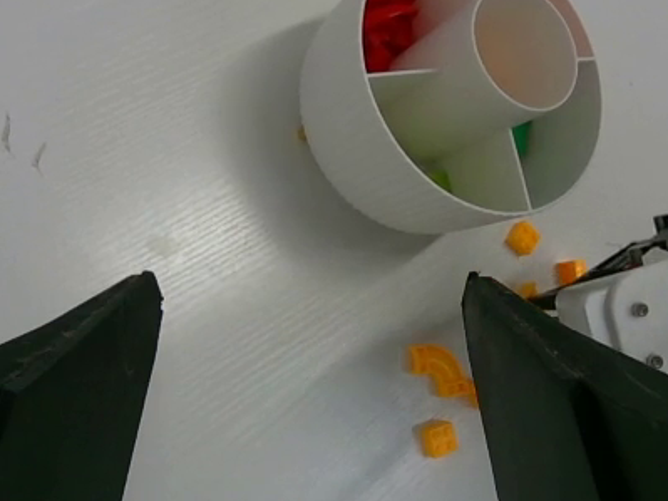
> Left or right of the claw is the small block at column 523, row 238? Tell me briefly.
To reach the small block at column 523, row 238, the hand has to go right.
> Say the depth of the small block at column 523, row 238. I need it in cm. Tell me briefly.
Along the camera's viewing axis, the small block at column 523, row 238 is 41.9 cm out.
